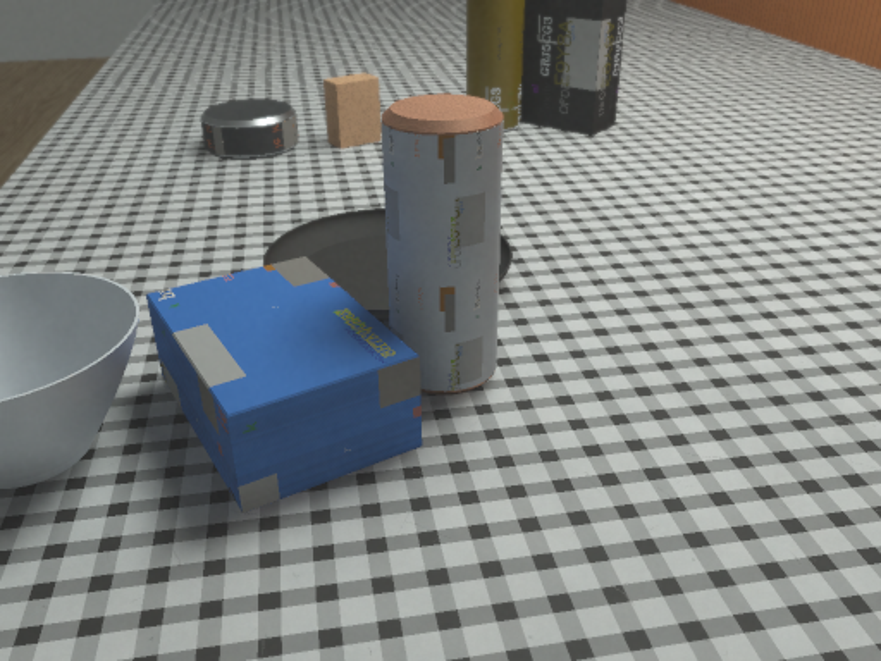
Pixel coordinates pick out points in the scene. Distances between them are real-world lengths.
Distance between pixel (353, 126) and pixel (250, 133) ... 3.7 inches
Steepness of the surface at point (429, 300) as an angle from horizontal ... 90°
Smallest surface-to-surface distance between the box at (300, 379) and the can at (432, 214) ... 0.6 inches
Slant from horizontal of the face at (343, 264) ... 0°
